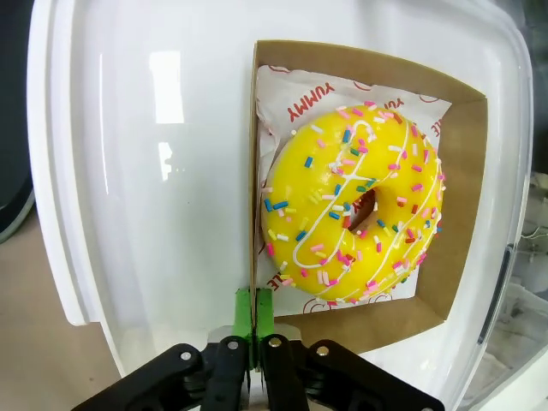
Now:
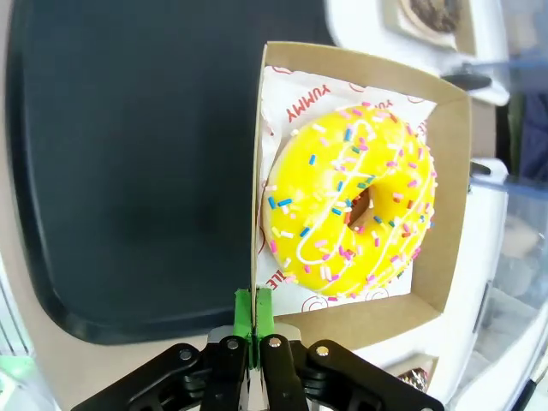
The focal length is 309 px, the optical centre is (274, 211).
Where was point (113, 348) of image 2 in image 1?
out of view
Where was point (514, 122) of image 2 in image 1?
out of view
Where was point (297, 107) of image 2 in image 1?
moved
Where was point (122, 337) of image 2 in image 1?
out of view
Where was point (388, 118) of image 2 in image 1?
moved
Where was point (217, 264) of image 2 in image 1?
out of view
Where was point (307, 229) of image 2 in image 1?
moved
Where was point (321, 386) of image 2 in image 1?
on the gripper
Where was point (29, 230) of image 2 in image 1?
out of view
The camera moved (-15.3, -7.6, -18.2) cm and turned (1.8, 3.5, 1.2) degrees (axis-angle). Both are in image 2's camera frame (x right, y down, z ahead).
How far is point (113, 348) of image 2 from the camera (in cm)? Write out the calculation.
In image 1: out of view, so can't triangulate
Estimated depth ≈ 23.7 cm
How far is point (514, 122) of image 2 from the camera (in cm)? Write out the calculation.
In image 1: out of view, so can't triangulate
Estimated depth ≈ 35.9 cm
